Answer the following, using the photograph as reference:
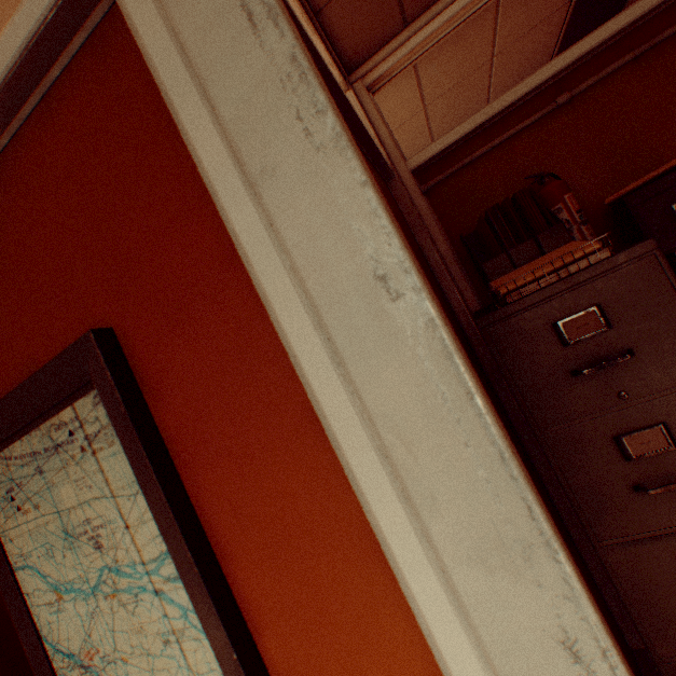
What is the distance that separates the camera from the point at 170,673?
75cm

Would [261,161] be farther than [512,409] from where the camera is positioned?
No

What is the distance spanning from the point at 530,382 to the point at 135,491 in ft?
4.31

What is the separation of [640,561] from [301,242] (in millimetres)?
1685

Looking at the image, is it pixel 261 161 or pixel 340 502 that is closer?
pixel 261 161

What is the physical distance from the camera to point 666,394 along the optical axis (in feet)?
3.87

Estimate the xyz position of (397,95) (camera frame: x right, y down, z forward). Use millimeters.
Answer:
(415, -1696, 2395)

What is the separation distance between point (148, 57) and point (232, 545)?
0.87 metres

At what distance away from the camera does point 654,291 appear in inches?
45.5

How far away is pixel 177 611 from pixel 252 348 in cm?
59

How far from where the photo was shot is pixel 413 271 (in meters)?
0.43

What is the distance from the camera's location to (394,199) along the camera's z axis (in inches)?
76.7

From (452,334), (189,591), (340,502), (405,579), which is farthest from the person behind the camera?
(189,591)

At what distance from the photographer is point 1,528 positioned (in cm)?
93

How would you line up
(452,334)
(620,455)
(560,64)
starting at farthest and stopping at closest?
(560,64), (620,455), (452,334)

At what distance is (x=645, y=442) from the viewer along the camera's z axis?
47.8 inches

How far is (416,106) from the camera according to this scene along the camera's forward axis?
8.60 ft

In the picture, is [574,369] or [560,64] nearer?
[574,369]

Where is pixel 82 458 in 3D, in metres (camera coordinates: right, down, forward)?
(-0.57, 0.27, 0.77)

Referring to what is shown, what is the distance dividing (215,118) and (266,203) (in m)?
0.15

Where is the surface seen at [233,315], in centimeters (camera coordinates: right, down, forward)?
(-19, -4, 63)

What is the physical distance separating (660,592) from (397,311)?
5.43 feet

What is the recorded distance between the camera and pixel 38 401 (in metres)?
0.78
